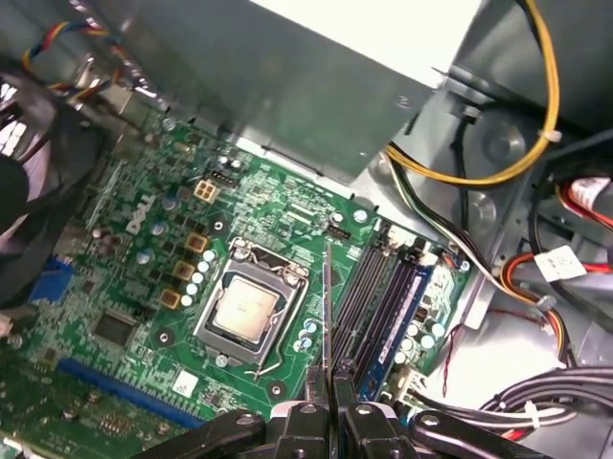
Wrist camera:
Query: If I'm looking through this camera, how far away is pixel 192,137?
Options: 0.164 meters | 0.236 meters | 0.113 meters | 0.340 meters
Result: 0.236 meters
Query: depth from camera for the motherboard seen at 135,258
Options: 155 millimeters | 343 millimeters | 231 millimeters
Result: 231 millimeters
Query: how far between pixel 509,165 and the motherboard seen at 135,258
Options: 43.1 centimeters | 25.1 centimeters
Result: 25.1 centimeters
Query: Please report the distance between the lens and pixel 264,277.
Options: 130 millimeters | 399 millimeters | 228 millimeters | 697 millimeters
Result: 228 millimeters
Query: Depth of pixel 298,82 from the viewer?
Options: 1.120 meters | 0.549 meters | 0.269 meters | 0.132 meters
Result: 0.132 meters
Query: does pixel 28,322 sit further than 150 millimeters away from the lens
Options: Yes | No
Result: Yes
